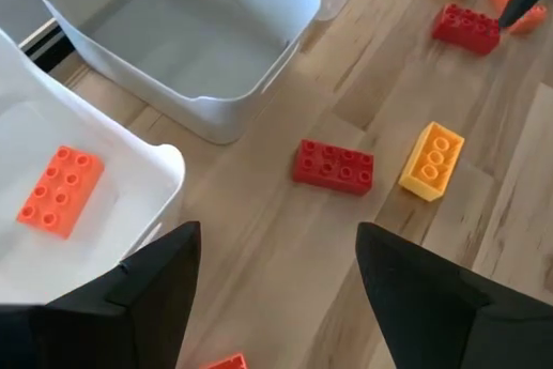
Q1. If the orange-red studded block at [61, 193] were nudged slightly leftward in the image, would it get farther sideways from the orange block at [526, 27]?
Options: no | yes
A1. yes

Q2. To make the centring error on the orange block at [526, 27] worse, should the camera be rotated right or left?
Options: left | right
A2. left

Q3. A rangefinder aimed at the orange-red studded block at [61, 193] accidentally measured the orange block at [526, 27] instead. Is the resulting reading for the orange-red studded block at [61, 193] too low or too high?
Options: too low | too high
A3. too high

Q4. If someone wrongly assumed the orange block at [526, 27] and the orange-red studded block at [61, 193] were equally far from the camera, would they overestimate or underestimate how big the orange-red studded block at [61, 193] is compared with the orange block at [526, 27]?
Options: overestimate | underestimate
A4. overestimate

